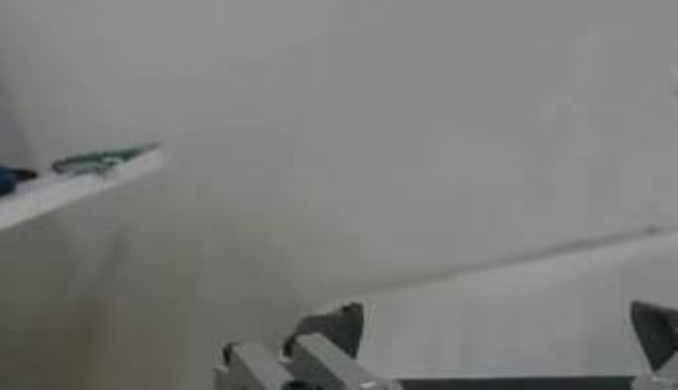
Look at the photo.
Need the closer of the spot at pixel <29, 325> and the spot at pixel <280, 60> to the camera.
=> The spot at pixel <280, 60> is in front.
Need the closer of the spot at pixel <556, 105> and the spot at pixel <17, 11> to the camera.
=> The spot at pixel <556, 105> is in front.
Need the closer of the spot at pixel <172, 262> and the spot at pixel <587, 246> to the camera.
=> The spot at pixel <587, 246> is in front.
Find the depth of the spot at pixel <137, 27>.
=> Maybe 78.3 cm.
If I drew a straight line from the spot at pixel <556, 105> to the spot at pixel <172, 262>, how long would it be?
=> Around 48.5 cm, point to point.
